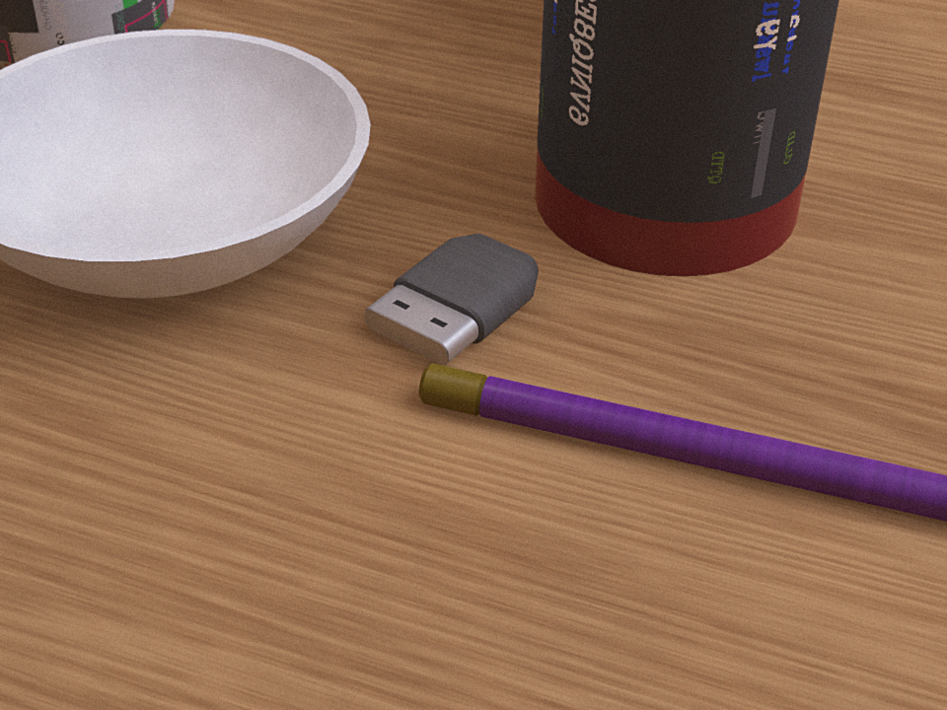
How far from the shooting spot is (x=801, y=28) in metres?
0.30

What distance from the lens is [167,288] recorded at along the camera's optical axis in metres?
0.30

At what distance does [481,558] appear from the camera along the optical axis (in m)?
0.26

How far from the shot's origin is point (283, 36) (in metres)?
0.41

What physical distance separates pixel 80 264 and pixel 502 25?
0.18m

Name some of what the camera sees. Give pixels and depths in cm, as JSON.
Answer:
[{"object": "bowl", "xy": [170, 159], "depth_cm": 35.7}]

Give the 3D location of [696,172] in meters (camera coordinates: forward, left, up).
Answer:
(0.311, -0.048, 0.040)

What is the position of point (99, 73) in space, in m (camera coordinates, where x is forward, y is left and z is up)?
(0.356, 0.093, 0.070)

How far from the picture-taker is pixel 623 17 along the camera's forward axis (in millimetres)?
293

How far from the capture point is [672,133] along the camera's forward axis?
306mm

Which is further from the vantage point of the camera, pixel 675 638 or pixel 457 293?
pixel 457 293

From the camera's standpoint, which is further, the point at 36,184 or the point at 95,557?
the point at 36,184

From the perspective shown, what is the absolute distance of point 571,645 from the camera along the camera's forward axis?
24.8cm

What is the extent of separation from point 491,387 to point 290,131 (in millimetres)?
101

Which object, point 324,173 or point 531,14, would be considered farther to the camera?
point 531,14

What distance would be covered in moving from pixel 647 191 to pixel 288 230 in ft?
0.26

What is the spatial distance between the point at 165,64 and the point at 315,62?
4.1 cm

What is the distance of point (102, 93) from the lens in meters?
0.36
